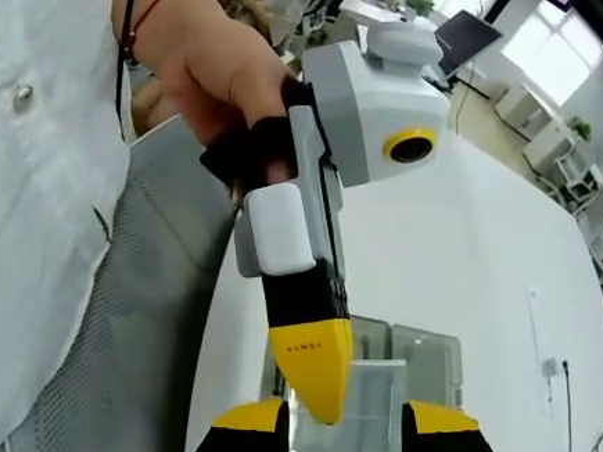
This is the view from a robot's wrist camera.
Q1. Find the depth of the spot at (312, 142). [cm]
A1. 11.7 centimetres

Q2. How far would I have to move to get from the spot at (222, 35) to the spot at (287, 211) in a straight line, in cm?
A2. 11.4 centimetres

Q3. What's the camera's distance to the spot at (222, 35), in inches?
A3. 5.3 inches

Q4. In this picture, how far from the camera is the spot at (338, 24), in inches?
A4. 105.0 inches

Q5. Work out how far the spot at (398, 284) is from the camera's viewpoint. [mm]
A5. 393 millimetres

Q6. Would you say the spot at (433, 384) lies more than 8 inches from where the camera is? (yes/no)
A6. yes

